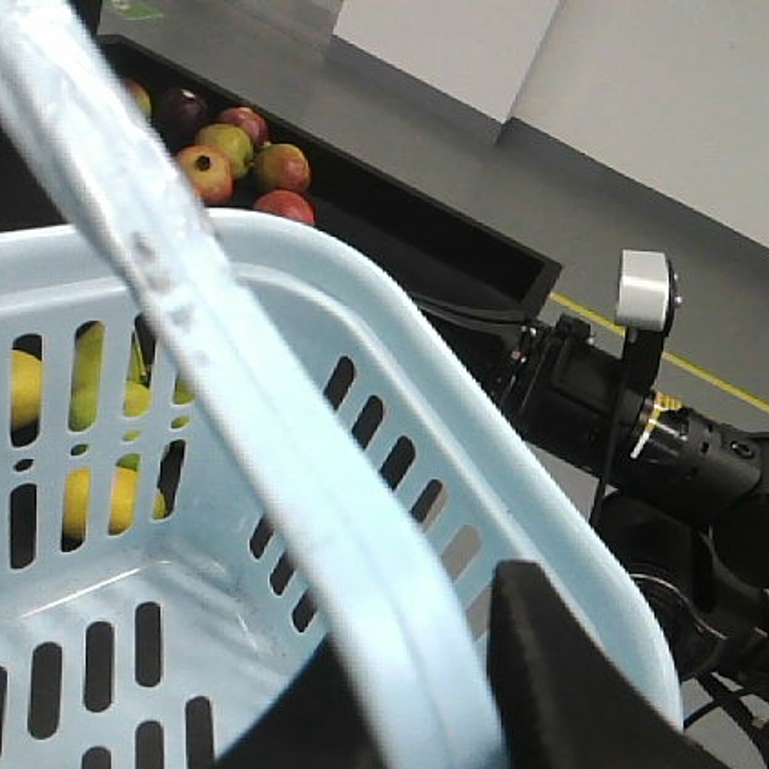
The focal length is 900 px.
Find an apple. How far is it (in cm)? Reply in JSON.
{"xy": [279, 164], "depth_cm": 118.7}
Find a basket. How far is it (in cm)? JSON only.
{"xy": [73, 669], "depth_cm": 32.3}
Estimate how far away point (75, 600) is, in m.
0.332
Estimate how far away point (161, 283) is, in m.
0.098
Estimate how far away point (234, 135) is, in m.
1.178
